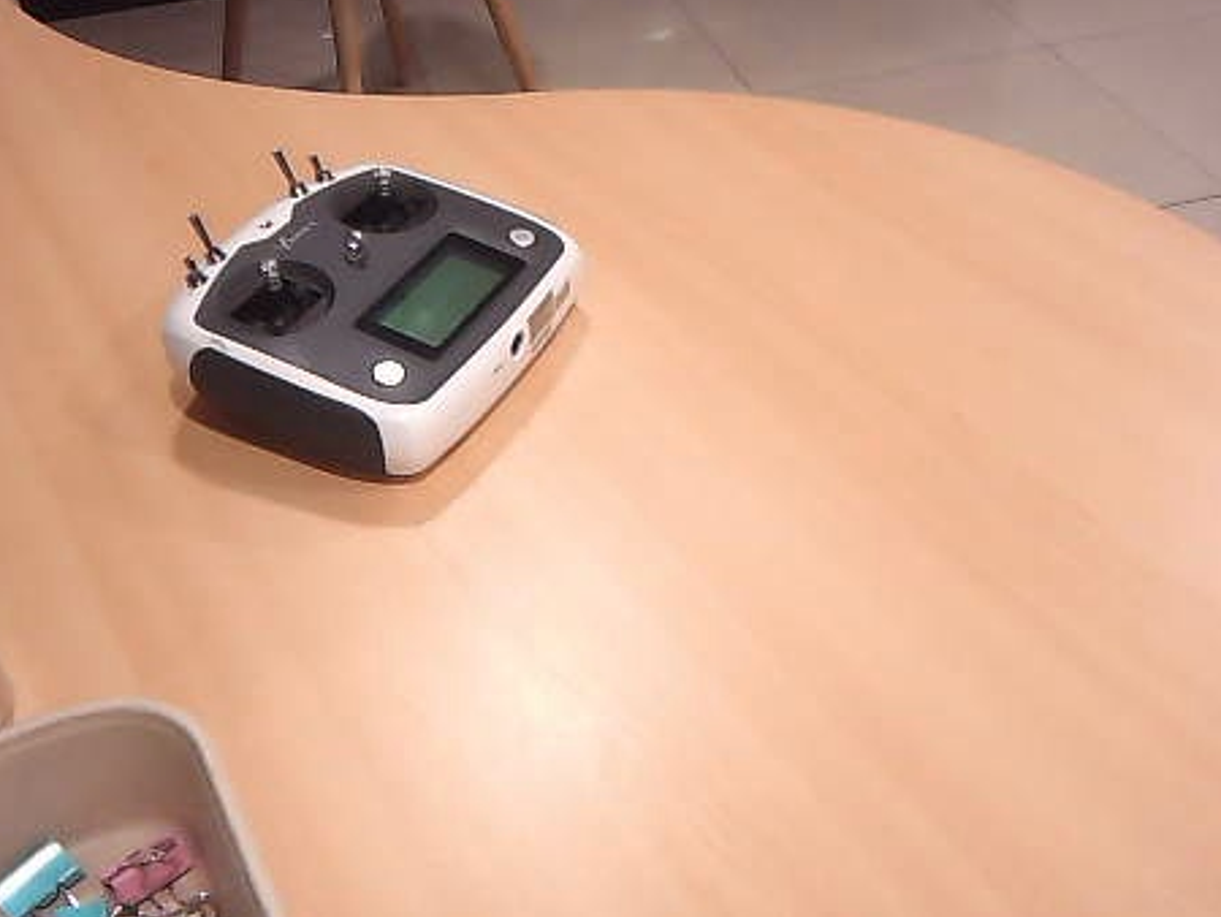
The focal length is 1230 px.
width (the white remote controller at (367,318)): 16.3 cm
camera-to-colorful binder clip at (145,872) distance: 40.8 cm
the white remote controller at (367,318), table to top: 5.9 cm
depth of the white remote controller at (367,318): 56.4 cm
